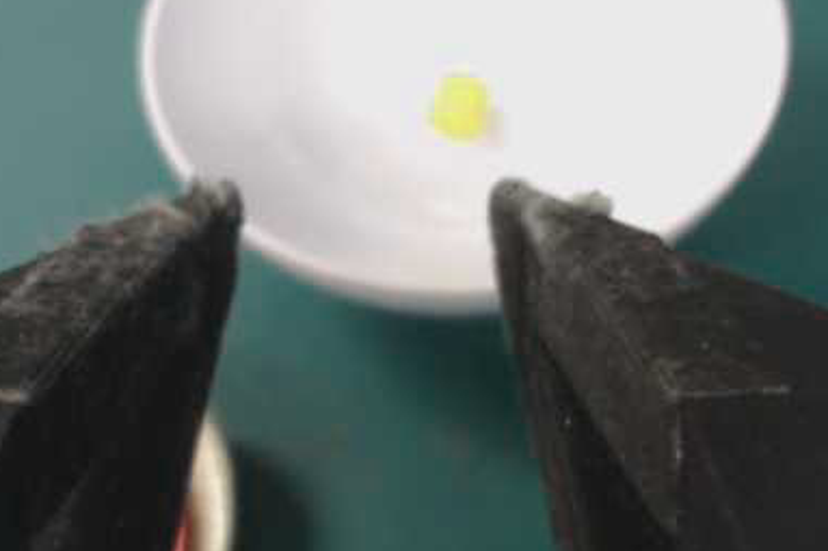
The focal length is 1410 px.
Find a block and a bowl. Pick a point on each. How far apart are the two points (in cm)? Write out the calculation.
Block: pixel (459, 106), depth ≈ 37.6 cm
Bowl: pixel (465, 42), depth ≈ 40.0 cm
Gap across the image ≈ 2.0 cm
Depth gap = 40.0 - 37.6 = 2.4 cm
Total distance = sqrt(gap across the image^2 + depth gap^2) = sqrt(2.0^2 + 2.4^2) = 3.1 cm
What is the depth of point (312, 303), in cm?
37.1
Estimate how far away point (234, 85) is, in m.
0.366
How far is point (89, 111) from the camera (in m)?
0.417
